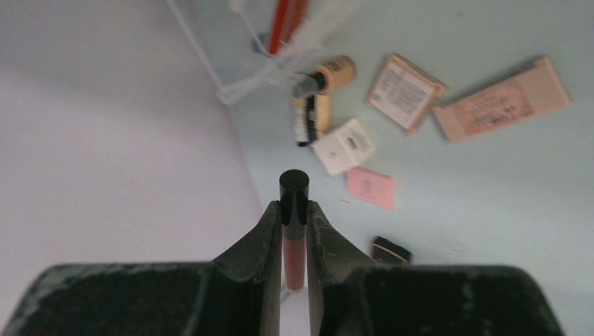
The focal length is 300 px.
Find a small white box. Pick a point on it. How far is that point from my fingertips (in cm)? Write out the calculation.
Where the fingertips would meet: at (295, 205), depth ≈ 14.9 cm
Small white box: at (343, 150), depth ≈ 39.8 cm
Forward = object depth - fingertip depth = 39.8 - 14.9 = 24.9 cm
Right of the fingertips ≈ 6.1 cm
Down from the fingertips ≈ -4.3 cm
Total distance = √(forward² + right² + down²) = √(24.9² + 6.1² + (-4.3)²) = 26.0 cm
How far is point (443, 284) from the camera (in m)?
0.033
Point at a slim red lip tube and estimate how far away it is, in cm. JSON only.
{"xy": [293, 181], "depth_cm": 13.1}
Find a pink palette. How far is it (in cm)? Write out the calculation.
Location: (370, 185)
Edges: (346, 180), (393, 193)
Apparent span = √((393 - 346)² + (193 - 180)²) = 49 px
Physical span ≈ 7.5 cm
Depth = focal length · physical span / apparent span = 300 · 7.5 / 49 = 45.9 cm
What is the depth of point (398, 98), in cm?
34.8
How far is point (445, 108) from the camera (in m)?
0.317
